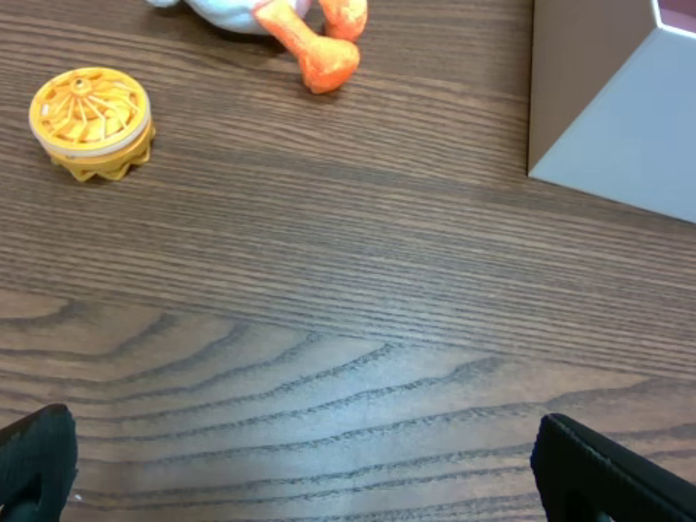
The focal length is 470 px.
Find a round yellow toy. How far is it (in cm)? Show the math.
Position in the image: (92, 123)
Opposite edges: (31, 126), (151, 121)
Apparent span = √((151 - 31)² + (126 - 121)²) = 120 px
Physical span ≈ 5.0 cm
Depth = focal length · physical span / apparent span = 470 · 5.0 / 120 = 19.6 cm
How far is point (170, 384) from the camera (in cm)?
18.3
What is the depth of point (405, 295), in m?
0.212
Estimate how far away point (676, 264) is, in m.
0.237
